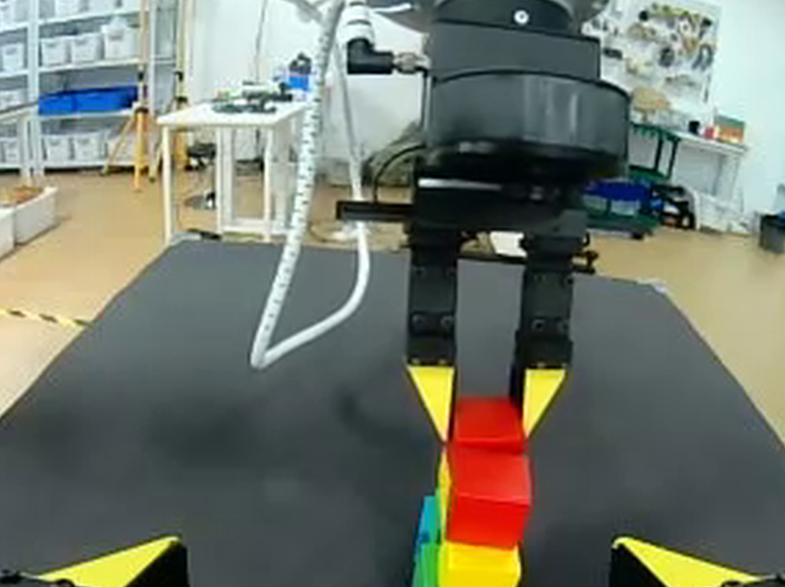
- gripper aperture needed for the red cube at (491, 480)? Reply in plain English.
- Something like 3.1 cm.
- Please determine how far apart the red cube at (491, 480) and the placed yellow cube at (477, 577) are. Reply in plain English.
- Roughly 4.1 cm in a straight line.
- Tell me the distance from the camera to the placed yellow cube at (477, 577). Reply in plain English.
- Approximately 22.5 cm.
